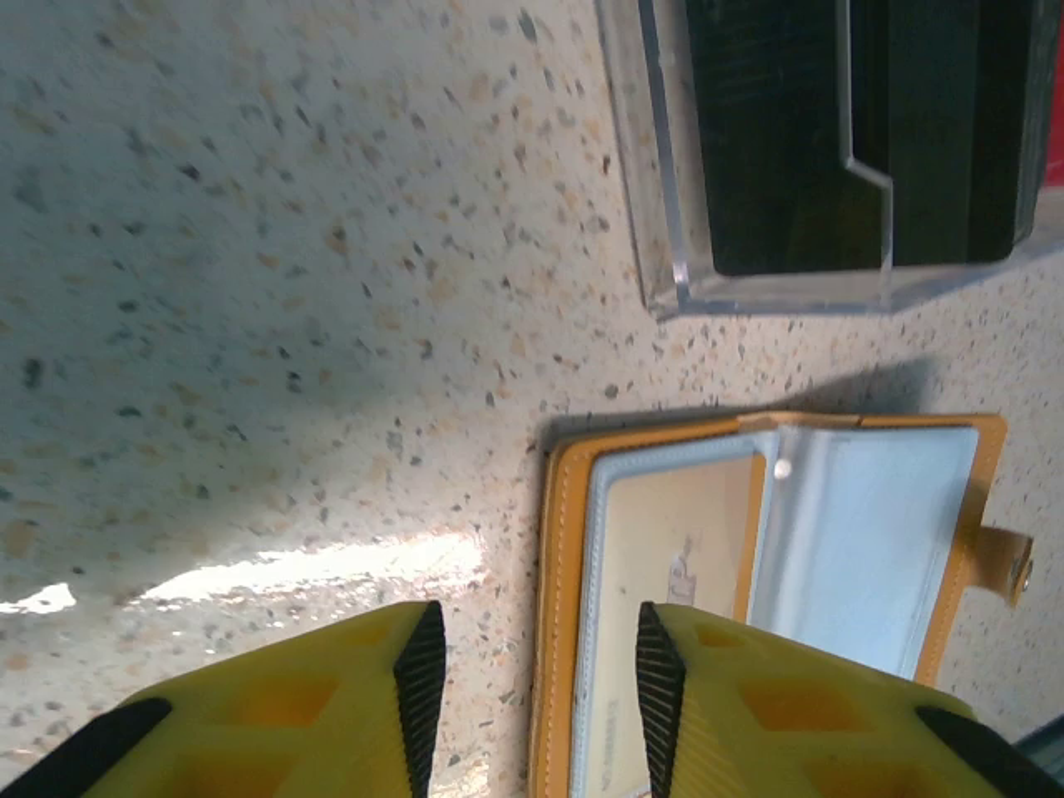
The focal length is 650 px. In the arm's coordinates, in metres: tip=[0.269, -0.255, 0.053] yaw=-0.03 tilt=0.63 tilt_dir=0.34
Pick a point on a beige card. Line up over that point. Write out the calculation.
Beige card: at (677, 541)
Where the gripper would land: (420, 525)
Error right in the picture ~ 0.061 m
Error up in the picture ~ -0.016 m
Picture right, in the arm's axes = (cos(yaw), sin(yaw)) = (cos(-0.03), sin(-0.03)) = (1.000, -0.030)
Picture up, in the arm's axes = (-sin(yaw), cos(yaw)) = (0.030, 1.000)
Move = error right * picture right + error up * picture up = 0.061 * (1.000, -0.030) + (-0.016) * (0.030, 1.000) = (0.061, -0.018) m
New position = tip + move = (0.269, -0.255) + (0.061, -0.018) = (0.330, -0.273) m
Distance to move = sqrt(0.061**2 + (-0.018)**2) = 0.064 m
Lined up before moving (within 0.02 m)? 0.064 >= 0.02, so no
